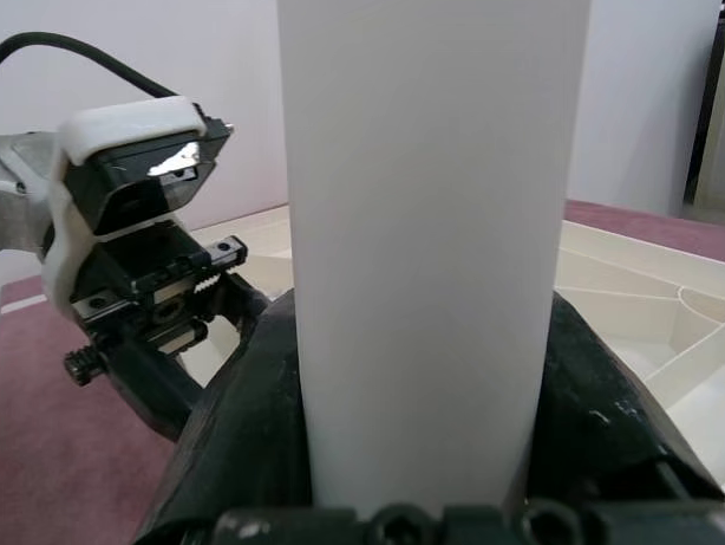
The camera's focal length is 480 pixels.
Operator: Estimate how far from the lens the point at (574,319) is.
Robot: 70 mm
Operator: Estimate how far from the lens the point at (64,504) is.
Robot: 253 mm
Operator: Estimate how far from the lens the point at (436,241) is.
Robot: 60 mm
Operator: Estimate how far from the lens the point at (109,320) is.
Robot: 173 mm
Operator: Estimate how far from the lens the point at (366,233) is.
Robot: 61 mm
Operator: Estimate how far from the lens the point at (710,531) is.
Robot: 54 mm
